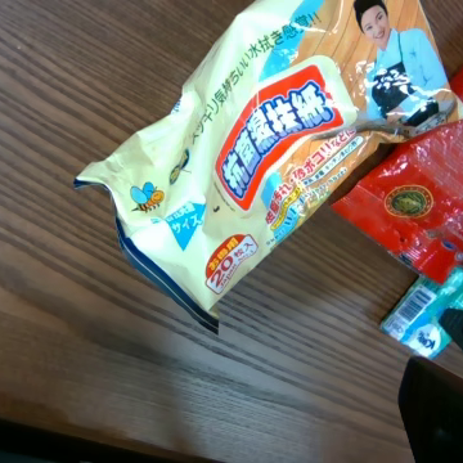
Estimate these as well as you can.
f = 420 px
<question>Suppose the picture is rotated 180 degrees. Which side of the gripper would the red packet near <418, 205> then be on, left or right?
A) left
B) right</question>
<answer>A) left</answer>
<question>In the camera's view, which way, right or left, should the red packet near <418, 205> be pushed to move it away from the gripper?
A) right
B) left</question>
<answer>A) right</answer>
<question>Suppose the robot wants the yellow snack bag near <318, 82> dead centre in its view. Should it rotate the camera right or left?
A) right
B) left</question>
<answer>A) right</answer>
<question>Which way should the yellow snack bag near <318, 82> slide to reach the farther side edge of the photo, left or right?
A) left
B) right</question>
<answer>A) left</answer>
